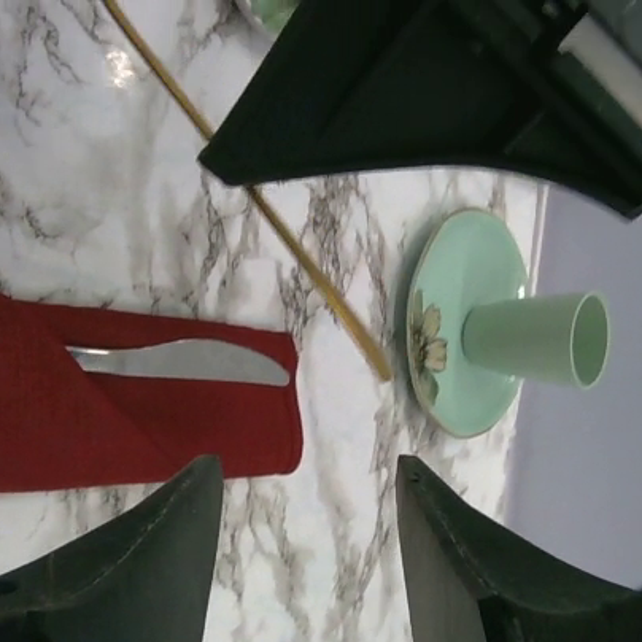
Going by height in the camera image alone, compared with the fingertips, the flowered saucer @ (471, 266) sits higher.
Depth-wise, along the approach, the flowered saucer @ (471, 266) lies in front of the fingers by 35.6 cm.
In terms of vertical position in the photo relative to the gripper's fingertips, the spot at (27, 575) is further down.
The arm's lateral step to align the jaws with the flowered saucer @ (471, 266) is 13.3 cm right.
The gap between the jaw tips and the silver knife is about 20.9 cm.
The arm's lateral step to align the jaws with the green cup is 18.0 cm right.
